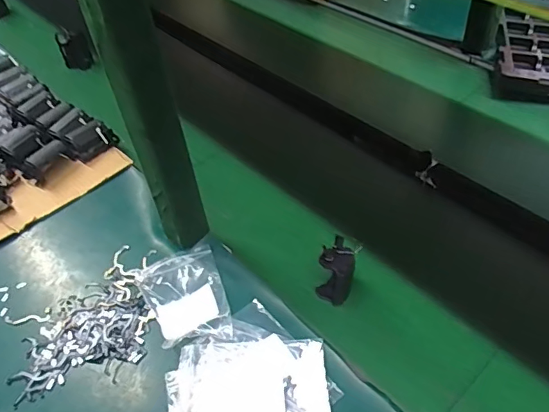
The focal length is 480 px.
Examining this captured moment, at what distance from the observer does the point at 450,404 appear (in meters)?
0.462

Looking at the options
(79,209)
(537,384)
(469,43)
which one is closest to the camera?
(537,384)

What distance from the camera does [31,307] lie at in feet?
1.911

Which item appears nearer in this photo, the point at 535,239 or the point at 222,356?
the point at 222,356

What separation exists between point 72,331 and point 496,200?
57.3 cm

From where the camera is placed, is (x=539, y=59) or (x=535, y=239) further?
(x=539, y=59)

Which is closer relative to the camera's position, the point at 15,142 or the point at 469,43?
the point at 15,142

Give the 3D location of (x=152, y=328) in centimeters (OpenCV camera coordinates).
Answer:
(-13.8, 14.1, 54.2)

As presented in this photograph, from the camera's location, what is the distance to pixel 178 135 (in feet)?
1.686

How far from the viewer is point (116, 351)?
52.6 cm

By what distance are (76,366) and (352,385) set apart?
0.985 feet

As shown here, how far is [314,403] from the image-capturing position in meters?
0.459

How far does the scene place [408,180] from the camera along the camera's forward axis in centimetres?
72.3

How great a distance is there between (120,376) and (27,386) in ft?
0.320

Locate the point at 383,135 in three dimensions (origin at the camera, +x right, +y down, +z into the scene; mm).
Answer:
(173, -111, 752)

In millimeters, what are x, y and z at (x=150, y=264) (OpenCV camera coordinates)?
(-157, 75, 609)

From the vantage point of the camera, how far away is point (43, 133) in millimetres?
754

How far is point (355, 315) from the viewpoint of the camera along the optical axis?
0.545 m

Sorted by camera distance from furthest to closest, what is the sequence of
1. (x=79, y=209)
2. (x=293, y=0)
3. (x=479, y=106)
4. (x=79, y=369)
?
1. (x=293, y=0)
2. (x=479, y=106)
3. (x=79, y=209)
4. (x=79, y=369)

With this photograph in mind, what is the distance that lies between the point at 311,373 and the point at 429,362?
0.130 m

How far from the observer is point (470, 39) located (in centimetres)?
91.4

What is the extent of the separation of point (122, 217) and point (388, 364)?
0.399m

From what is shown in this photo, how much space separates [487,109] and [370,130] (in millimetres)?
232
